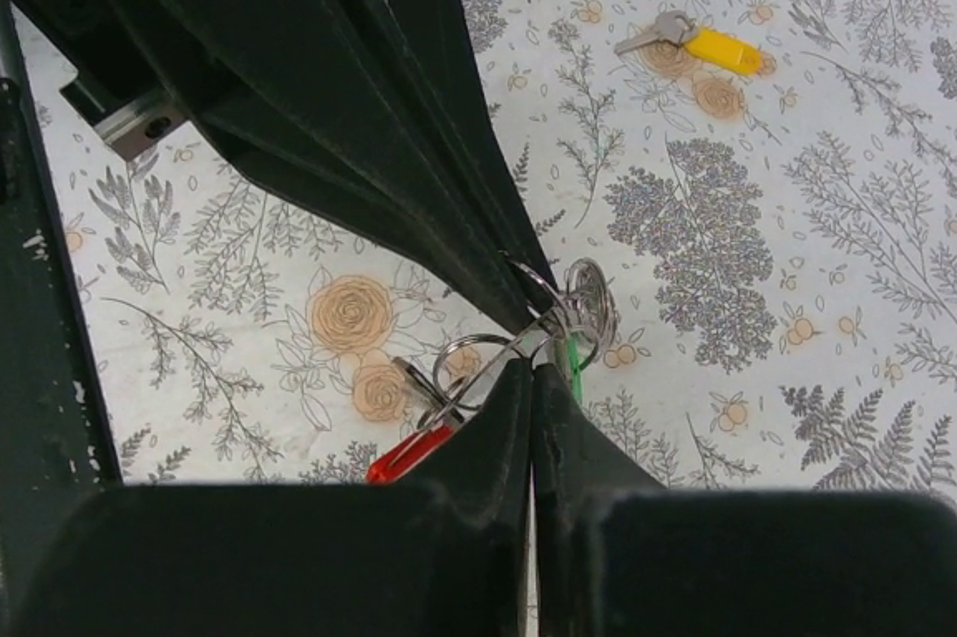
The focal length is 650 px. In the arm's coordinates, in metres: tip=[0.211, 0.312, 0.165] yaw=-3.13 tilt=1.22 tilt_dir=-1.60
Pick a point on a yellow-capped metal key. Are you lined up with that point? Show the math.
Yellow-capped metal key: pixel (717, 48)
Where the gripper would land if it went straight down: (501, 455)
Offset right in the picture ≈ 0.122 m
Offset up in the picture ≈ 0.231 m
Picture right, in the arm's axes = (cos(yaw), sin(yaw)) = (cos(-3.13), sin(-3.13)) = (-1.000, -0.012)
Picture up, in the arm's axes = (-sin(yaw), cos(yaw)) = (0.012, -1.000)
Move = offset right · picture right + offset up · picture up = 0.122 · (-1.000, -0.012) + 0.231 · (0.012, -1.000) = (-0.119, -0.232) m
Target = tip + move = (0.211, 0.312) + (-0.119, -0.232) = (0.092, 0.080) m
Distance to move = √((-0.119)² + (-0.232)²) = 0.261 m
Lined up (within 0.02 m)? 0.261 ≥ 0.02, so no
